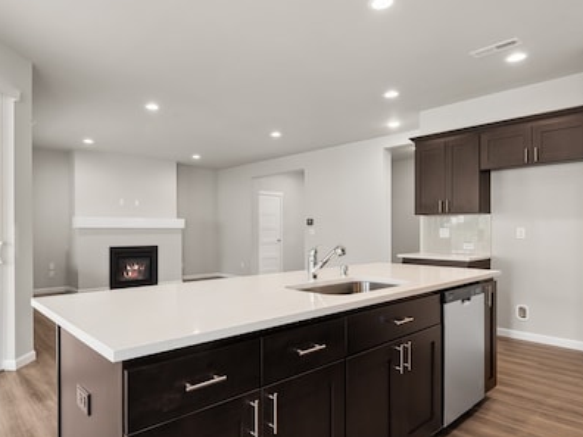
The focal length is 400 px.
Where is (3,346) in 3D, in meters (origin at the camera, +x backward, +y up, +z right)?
(-3.08, -1.09, -2.44)

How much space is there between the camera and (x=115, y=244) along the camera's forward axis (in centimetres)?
715

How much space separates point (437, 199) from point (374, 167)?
1698 millimetres

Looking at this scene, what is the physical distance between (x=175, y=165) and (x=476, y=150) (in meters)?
5.90

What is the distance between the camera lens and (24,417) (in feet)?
7.64

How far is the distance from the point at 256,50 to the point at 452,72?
1.91m

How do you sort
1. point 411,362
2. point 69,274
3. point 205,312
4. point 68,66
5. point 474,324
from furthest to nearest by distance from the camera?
point 69,274 → point 68,66 → point 474,324 → point 411,362 → point 205,312

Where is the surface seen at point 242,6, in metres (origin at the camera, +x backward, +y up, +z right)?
(-2.62, 1.39, -0.34)

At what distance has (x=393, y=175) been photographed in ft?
25.6

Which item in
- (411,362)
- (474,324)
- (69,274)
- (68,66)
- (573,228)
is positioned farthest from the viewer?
(69,274)

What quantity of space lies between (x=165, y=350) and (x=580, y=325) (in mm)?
4527

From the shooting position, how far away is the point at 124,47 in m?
3.12

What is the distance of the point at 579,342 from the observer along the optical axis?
4.21 metres

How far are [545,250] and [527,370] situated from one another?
1.45 m

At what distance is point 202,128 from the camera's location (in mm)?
5760

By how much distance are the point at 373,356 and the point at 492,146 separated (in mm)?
3569

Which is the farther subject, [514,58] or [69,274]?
[69,274]

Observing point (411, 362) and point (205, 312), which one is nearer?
point (205, 312)

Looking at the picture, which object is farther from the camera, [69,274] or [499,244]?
[69,274]

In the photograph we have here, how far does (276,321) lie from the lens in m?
1.34

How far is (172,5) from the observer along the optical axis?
8.40ft

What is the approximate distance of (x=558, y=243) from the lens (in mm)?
4341

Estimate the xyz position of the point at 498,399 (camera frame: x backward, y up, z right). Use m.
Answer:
(-2.90, -1.27, 1.42)
